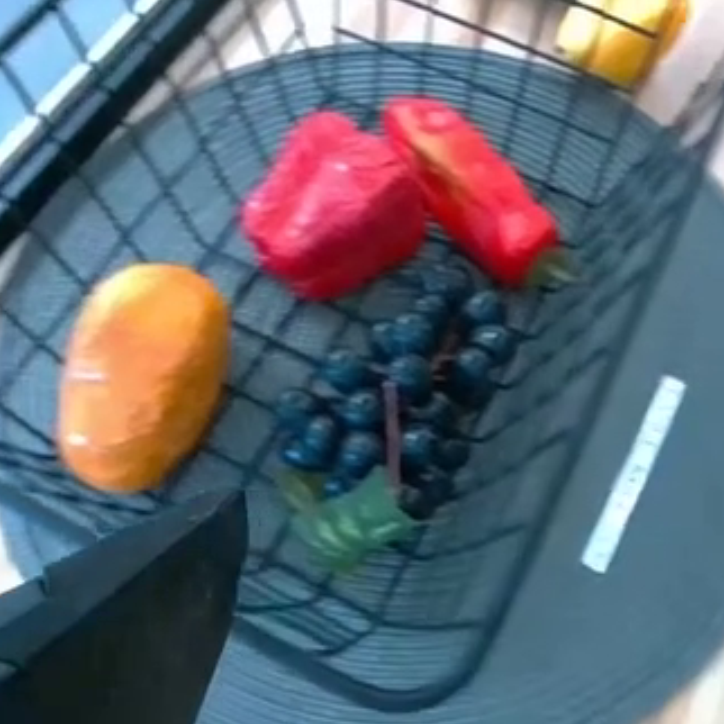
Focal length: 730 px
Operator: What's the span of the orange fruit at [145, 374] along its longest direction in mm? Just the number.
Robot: 88
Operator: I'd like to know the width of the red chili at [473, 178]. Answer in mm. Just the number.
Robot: 42
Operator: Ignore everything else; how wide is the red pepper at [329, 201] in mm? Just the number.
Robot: 70
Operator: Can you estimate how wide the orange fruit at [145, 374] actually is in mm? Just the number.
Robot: 58
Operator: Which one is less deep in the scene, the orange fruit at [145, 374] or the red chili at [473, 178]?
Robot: orange fruit
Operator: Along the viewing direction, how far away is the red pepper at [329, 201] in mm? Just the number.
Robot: 300
